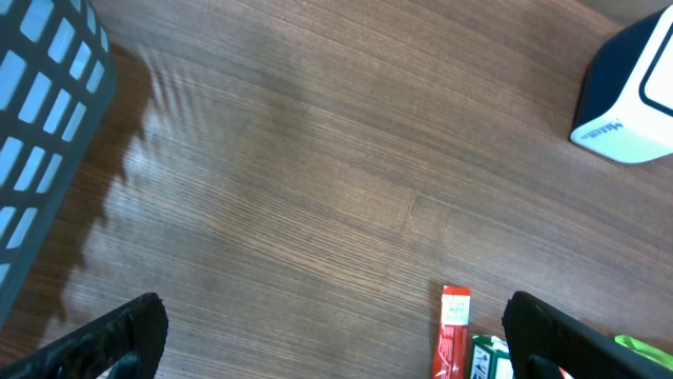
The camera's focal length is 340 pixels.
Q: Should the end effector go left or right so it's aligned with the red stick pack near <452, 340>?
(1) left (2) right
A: 2
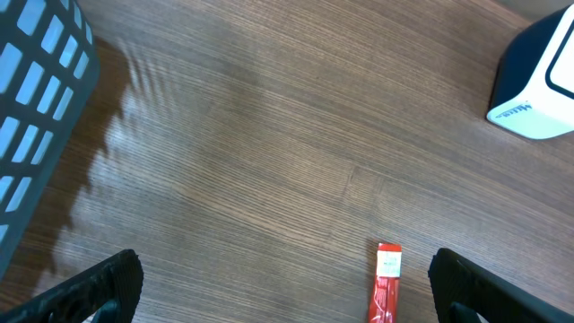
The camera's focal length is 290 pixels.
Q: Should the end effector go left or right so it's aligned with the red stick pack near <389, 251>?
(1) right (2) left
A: 1
